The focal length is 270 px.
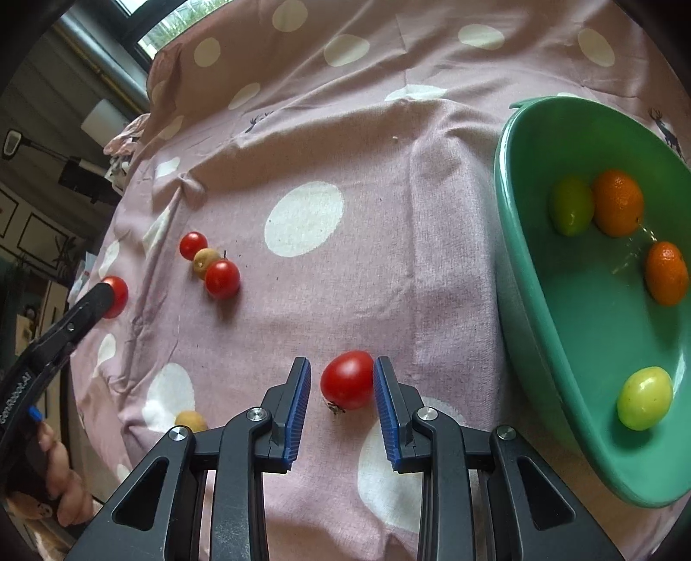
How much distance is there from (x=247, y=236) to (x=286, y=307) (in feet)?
0.274

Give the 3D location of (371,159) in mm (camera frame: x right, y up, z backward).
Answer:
(21, 108, -191)

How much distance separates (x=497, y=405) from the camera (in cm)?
8.9

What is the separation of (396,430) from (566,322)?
11.9 centimetres

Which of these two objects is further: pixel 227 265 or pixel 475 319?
pixel 227 265

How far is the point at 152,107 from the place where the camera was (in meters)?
0.369

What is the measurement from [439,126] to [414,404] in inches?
6.86

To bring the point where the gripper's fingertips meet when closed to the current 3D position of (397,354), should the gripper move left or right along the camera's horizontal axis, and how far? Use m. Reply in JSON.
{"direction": "right", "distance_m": 0.026}

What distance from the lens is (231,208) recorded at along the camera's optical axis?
0.781 feet

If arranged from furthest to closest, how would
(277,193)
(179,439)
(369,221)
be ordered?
(277,193) → (369,221) → (179,439)

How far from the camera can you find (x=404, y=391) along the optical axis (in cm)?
9.3

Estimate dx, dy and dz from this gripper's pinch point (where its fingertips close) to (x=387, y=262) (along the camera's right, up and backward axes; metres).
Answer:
(0.024, 0.057, -0.026)

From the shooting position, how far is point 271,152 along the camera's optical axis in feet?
0.708

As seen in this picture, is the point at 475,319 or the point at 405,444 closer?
the point at 405,444

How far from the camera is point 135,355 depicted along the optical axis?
0.617ft

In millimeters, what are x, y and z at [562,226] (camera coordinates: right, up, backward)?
(130, 42, -115)

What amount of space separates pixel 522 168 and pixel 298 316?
155 millimetres

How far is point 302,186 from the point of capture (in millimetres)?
213

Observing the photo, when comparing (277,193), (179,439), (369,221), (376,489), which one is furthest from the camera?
(277,193)

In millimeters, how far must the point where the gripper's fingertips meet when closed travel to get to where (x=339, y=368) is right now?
10

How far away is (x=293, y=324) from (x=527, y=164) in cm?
16.5

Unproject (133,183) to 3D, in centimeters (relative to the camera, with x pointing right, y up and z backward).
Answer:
(-42.1, 22.6, -37.1)

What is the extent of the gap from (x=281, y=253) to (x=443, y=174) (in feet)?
0.416

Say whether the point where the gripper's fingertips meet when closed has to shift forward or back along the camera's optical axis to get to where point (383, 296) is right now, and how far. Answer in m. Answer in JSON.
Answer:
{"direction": "forward", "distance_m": 0.019}

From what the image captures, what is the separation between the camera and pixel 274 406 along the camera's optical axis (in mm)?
85

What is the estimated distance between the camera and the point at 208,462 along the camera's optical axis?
0.207 ft
